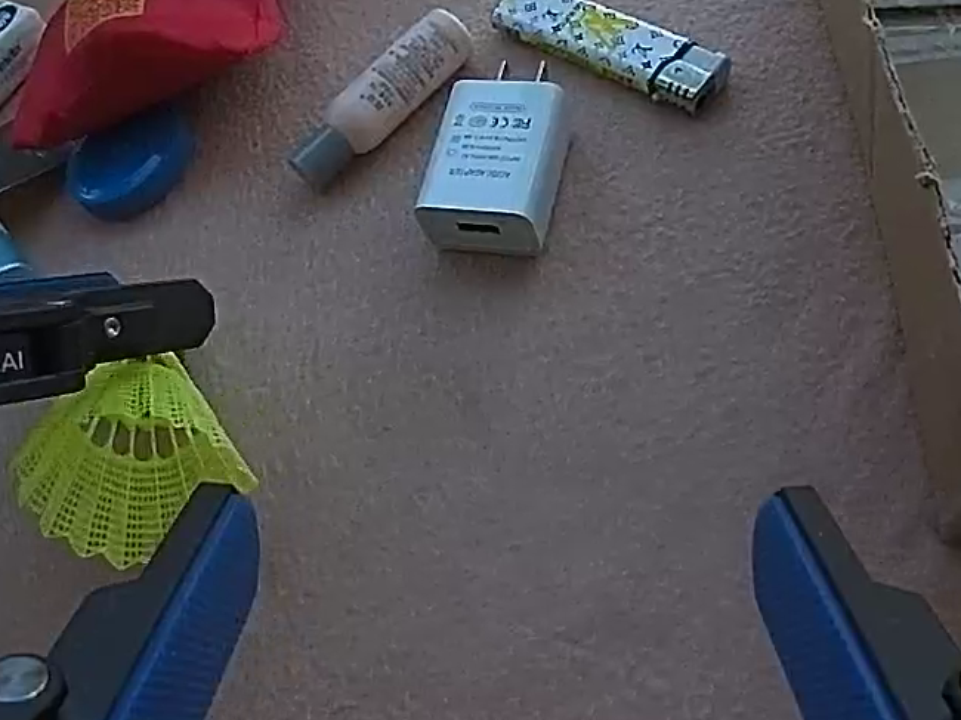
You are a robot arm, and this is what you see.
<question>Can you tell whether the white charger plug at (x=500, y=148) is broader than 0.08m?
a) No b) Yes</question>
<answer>a) No</answer>
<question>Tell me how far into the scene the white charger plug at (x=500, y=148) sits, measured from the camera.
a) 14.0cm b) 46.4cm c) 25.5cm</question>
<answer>c) 25.5cm</answer>
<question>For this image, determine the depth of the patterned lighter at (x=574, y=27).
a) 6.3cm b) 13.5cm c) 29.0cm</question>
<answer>c) 29.0cm</answer>
